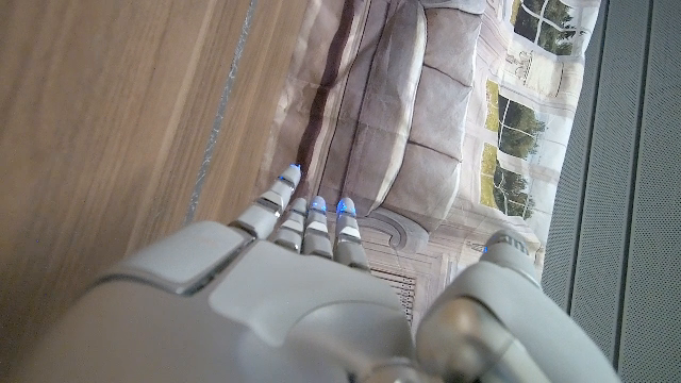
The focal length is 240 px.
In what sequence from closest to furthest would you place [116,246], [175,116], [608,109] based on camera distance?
[116,246] → [175,116] → [608,109]

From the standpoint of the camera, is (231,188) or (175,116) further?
(231,188)

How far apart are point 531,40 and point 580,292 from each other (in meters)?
1.118

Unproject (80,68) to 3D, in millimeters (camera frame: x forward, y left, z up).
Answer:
(123, 136, 63)

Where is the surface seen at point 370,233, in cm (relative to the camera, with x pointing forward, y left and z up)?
(57.7, -6.4, -7.5)

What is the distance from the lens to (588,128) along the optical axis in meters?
1.309

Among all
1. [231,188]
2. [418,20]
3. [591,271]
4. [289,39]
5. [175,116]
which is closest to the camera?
[175,116]

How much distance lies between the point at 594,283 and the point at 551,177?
2.724 feet

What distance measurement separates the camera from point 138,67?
158 millimetres

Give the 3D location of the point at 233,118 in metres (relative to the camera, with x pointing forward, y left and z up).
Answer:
(0.328, 0.153, 0.104)

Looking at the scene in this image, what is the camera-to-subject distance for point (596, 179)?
121.4cm

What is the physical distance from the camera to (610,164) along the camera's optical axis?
1.177 m

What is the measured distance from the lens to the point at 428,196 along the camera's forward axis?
1.785 ft

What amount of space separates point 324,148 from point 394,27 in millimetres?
345

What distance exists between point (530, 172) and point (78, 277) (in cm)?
88.6

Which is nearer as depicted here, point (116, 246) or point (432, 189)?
point (116, 246)

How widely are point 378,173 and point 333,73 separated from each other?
0.825 ft

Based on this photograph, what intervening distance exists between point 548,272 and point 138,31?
5.809ft

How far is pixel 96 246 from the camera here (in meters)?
0.162

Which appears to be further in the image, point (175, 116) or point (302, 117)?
point (302, 117)

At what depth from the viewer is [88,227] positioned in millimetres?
152

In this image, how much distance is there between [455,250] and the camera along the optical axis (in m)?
0.624

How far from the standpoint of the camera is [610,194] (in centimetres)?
114.5
